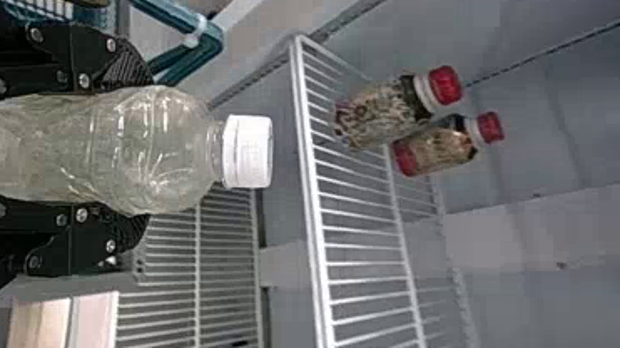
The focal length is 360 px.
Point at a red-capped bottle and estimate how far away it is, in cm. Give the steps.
Location: (386, 111)
Edge pixels: (334, 128), (461, 86)
Span in pixels = √((461 − 334)² + (128 − 86)²) = 134 px
Actual span ≈ 13.0 cm
Depth = focal length × actual span ÷ span in pixels = 360 × 13.0 ÷ 134 = 34.9 cm
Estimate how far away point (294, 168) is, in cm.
83.7
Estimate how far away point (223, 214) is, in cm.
81.7
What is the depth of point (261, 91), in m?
0.539
